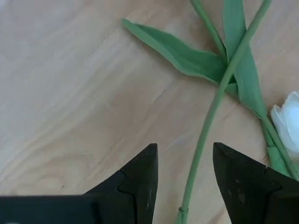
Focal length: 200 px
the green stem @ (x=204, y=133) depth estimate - 131 millimetres
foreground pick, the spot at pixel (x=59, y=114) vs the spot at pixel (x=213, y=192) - the spot at pixel (x=59, y=114)
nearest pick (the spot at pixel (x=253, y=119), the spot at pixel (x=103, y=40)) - the spot at pixel (x=103, y=40)
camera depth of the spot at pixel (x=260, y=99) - 129 millimetres
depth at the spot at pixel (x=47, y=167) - 122 millimetres
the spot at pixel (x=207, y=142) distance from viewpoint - 137 millimetres
